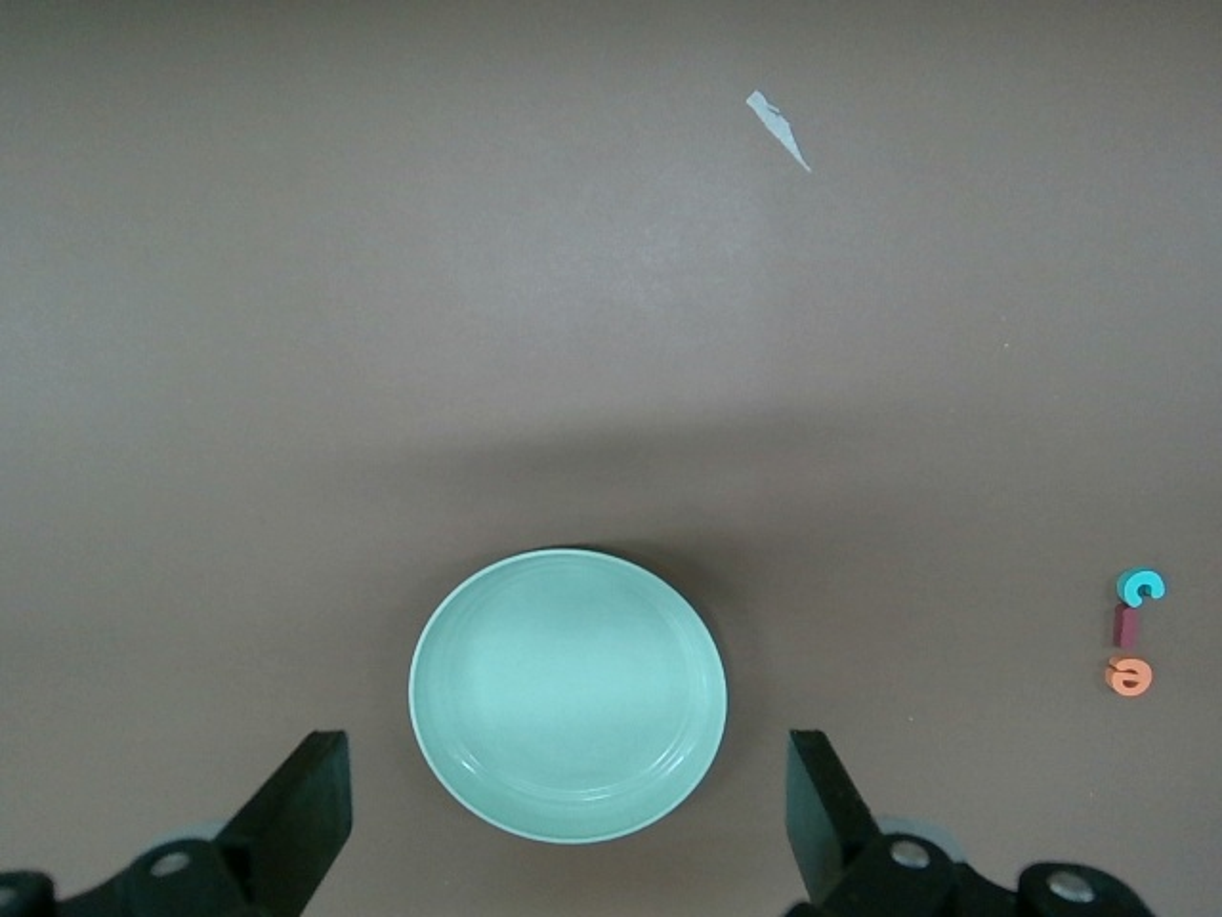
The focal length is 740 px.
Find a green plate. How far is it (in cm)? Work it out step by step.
Position in the image: (566, 686)
Endpoints: (459, 587), (676, 804)
Span in pixels = √((676 - 459)² + (804 - 587)²) = 307 px
Actual span ≈ 19.5 cm
Depth = focal length × actual span / span in pixels = 740 × 19.5 / 307 = 47.0 cm
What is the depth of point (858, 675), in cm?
47.5
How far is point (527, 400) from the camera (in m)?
0.45
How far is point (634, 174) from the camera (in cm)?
41.9
